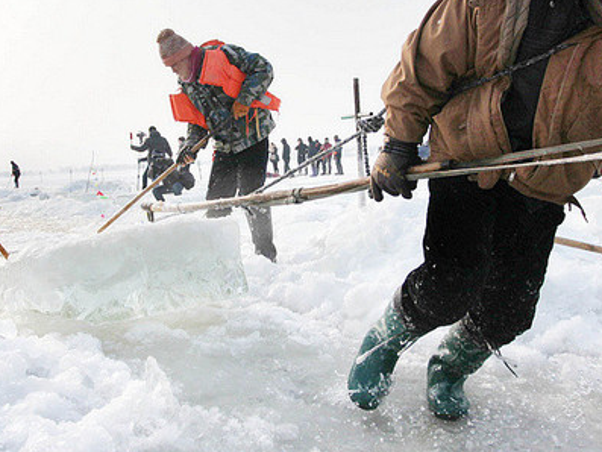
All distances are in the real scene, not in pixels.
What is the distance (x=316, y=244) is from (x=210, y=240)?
1851 millimetres

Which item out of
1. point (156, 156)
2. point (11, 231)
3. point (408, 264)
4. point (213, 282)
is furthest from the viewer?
point (156, 156)

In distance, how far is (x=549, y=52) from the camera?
1638 mm

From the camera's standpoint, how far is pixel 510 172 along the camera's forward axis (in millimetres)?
1811

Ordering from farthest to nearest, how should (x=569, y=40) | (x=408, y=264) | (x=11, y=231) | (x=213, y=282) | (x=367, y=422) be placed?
(x=11, y=231) → (x=408, y=264) → (x=213, y=282) → (x=367, y=422) → (x=569, y=40)

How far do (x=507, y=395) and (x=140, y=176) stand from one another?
17.3m

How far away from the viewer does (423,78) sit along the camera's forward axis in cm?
179

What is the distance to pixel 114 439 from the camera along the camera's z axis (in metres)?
1.59

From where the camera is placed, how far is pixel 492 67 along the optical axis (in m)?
1.70

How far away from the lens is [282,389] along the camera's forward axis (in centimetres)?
227

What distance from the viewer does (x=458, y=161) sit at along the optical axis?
1874mm

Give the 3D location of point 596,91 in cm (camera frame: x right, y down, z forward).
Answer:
(87, -40, 163)

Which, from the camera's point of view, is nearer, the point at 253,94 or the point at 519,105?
the point at 519,105

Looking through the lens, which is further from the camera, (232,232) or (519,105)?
(232,232)

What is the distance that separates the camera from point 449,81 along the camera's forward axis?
1784mm

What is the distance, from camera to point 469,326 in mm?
2056

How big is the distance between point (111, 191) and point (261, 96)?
54.2 ft

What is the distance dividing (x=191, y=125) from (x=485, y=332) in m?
3.54

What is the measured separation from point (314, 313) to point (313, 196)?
1.17 m

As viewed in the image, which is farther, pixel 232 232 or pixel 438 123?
pixel 232 232

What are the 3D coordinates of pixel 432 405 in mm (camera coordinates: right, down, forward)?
(491, 674, 2080)

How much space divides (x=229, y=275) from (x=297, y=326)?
0.52m

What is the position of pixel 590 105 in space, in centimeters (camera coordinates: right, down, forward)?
(86, -36, 164)
